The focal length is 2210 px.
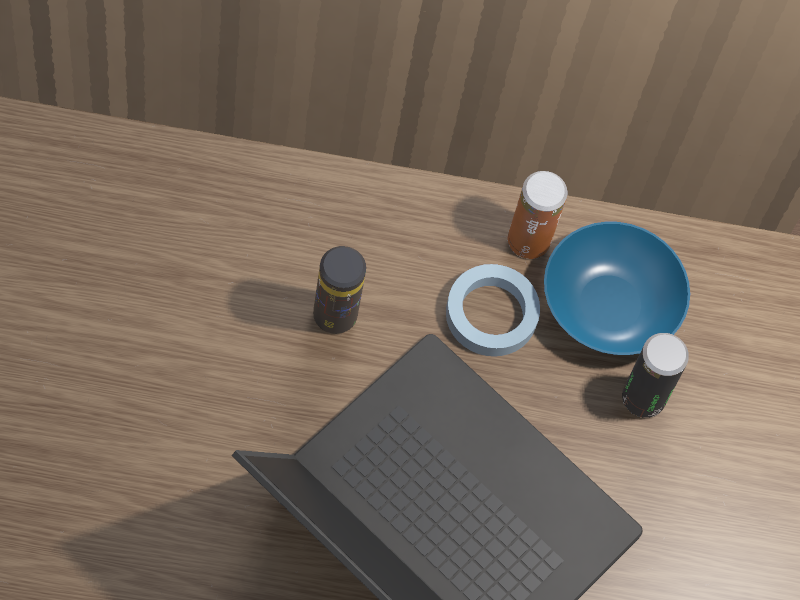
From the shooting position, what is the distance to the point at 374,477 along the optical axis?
99.91 inches

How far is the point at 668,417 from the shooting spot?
8.594 ft

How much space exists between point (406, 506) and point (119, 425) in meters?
0.34

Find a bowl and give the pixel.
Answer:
[616, 287]

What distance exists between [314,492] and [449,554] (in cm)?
17.8

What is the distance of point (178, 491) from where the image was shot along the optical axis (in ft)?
8.27

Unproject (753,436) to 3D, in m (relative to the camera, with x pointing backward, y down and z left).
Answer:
(-2.619, 0.162, -0.418)

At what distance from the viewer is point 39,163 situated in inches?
105.67

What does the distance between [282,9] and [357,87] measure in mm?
208

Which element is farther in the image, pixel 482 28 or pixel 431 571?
pixel 482 28

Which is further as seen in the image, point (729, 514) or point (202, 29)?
point (202, 29)

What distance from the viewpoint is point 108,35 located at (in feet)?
10.47

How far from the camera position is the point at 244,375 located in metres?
2.59

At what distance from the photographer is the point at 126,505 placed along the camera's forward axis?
8.230ft

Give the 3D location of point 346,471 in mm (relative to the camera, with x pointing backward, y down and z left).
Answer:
(-2537, 197, 61)

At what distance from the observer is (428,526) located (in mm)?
2518

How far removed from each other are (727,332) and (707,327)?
25 mm

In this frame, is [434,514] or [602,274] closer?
[434,514]
